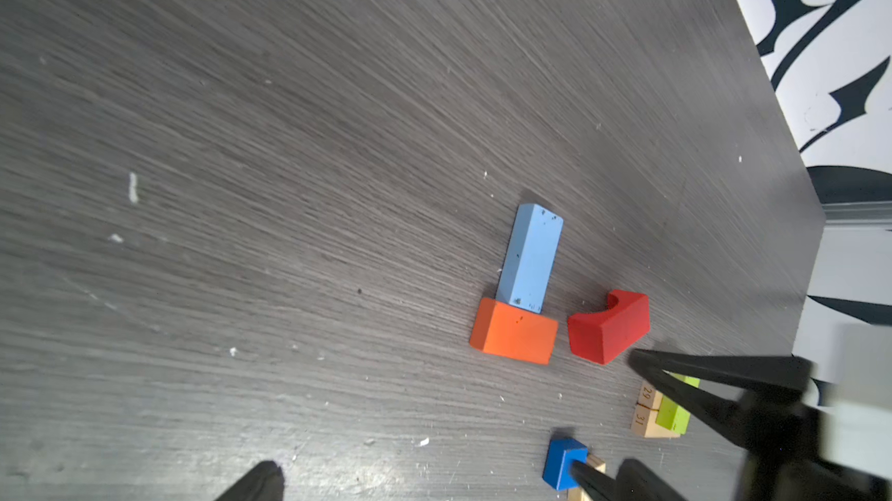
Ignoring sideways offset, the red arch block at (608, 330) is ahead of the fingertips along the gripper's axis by one hundred forty-two millimetres.
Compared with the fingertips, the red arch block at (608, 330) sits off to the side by one hundred eighteen millimetres to the right.
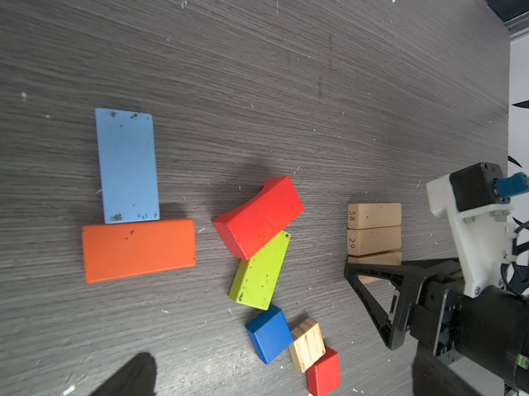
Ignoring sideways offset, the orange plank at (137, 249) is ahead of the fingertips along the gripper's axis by seventy-three millimetres.
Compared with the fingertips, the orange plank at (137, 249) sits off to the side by eighty-four millimetres to the left.
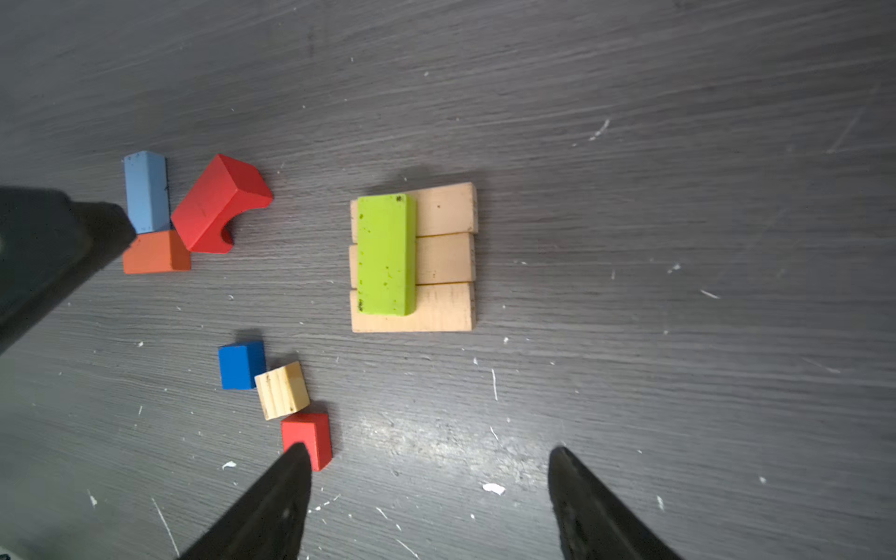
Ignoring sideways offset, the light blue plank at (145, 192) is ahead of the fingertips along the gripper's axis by one hundred ninety-two millimetres.
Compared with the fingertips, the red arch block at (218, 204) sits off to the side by one hundred thirty-five millimetres to the left.
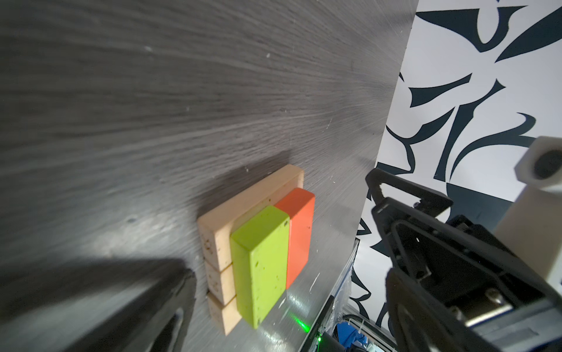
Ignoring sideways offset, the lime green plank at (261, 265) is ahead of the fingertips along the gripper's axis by five millimetres.
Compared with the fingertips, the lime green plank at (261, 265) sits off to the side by twelve millimetres to the left.
